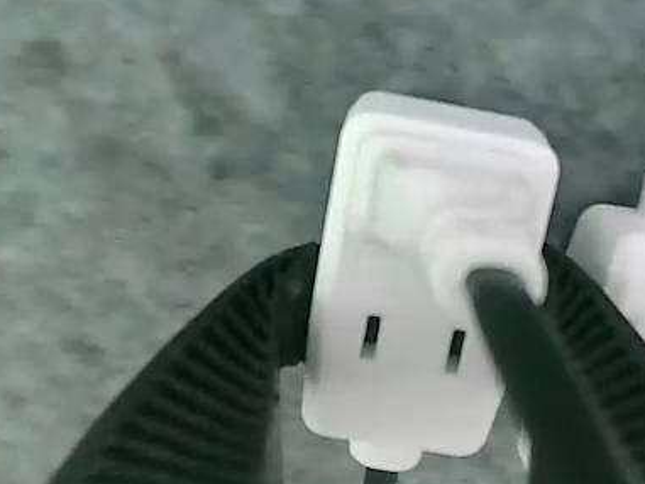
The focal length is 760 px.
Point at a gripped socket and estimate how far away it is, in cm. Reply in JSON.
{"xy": [415, 173], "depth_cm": 10.6}
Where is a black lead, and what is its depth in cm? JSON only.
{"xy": [534, 403], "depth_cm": 6.8}
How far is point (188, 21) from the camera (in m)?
0.118
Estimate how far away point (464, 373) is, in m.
0.115
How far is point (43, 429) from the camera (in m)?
0.139
